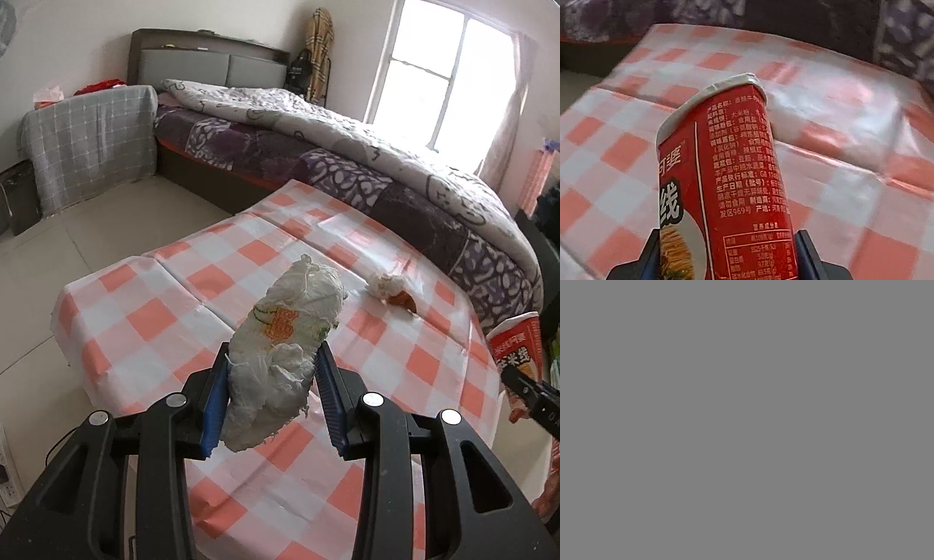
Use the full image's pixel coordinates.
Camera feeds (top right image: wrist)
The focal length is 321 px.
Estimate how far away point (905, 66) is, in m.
0.452
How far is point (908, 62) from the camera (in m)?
0.446
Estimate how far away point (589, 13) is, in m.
0.904
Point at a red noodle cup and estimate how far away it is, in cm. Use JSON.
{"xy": [726, 215], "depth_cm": 9.4}
